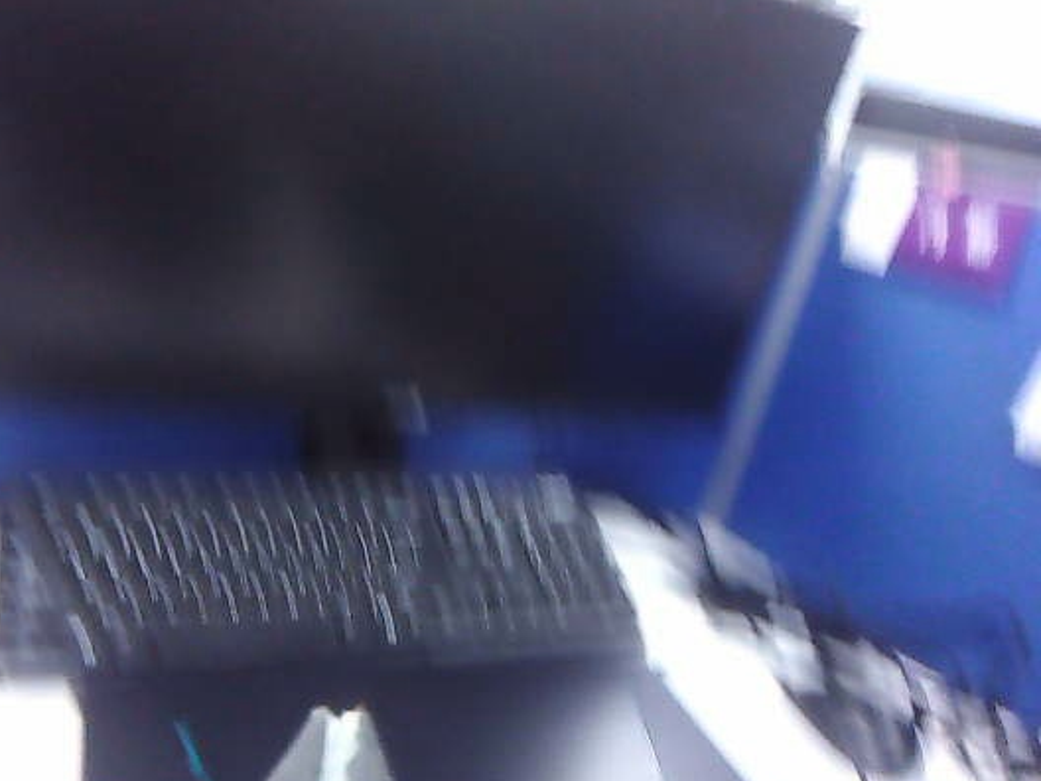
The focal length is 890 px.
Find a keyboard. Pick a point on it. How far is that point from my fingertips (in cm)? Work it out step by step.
Where the fingertips would meet: pixel (339, 722), depth ~ 9.5 cm
Keyboard: pixel (131, 572), depth ~ 54.1 cm
Forward = object depth - fingertip depth = 54.1 - 9.5 = 44.6 cm
Right of the fingertips ~ -16.9 cm
Down from the fingertips ~ 8.8 cm
Distance = sqrt(forward**2 + right**2 + down**2) = sqrt(44.6**2 + (-16.9)**2 + 8.8**2) = 48.5 cm
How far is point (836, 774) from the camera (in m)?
0.555
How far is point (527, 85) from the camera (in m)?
0.566
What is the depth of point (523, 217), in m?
0.608
